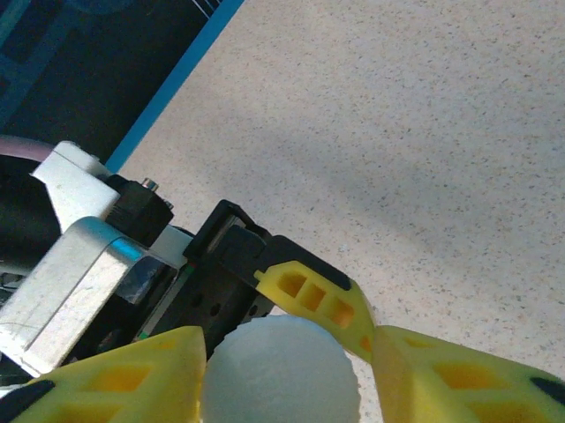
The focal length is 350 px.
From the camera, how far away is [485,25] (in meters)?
0.384

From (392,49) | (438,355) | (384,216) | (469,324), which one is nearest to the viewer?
(438,355)

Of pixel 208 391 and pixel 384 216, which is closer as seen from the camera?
pixel 208 391

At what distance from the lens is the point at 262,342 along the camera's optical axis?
9.0cm

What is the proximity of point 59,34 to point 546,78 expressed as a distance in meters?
0.672

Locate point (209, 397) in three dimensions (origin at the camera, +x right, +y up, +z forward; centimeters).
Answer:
(-1.8, -4.5, 8.4)

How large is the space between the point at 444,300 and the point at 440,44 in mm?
295

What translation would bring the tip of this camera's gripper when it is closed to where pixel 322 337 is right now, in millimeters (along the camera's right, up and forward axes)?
(9, 3, -4)

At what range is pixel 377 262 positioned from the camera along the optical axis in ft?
1.178

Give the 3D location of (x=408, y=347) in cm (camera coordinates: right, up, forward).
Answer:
(2.7, -2.9, 7.5)

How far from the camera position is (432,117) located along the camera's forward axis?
0.380 meters

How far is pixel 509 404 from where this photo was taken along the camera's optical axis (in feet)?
0.188

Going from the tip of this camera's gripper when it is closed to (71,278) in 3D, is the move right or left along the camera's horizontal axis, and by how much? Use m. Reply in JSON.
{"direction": "left", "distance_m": 0.063}

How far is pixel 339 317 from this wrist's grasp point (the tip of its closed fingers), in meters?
0.036

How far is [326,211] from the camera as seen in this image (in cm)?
40.8

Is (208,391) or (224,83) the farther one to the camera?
(224,83)

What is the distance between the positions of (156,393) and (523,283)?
0.325 meters

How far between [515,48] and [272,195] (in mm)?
313

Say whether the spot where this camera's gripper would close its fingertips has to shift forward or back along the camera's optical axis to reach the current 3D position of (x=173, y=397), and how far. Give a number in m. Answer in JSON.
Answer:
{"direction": "back", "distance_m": 0.025}

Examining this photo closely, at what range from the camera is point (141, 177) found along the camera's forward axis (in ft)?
2.005

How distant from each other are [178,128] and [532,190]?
521 millimetres

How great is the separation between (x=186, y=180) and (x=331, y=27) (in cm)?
31.6

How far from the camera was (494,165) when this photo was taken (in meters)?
0.333

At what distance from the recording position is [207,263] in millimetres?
167

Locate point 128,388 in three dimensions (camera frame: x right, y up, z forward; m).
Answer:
(-0.032, -0.036, 0.072)

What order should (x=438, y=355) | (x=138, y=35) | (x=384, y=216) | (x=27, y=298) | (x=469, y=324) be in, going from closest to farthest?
(x=438, y=355) → (x=27, y=298) → (x=469, y=324) → (x=384, y=216) → (x=138, y=35)
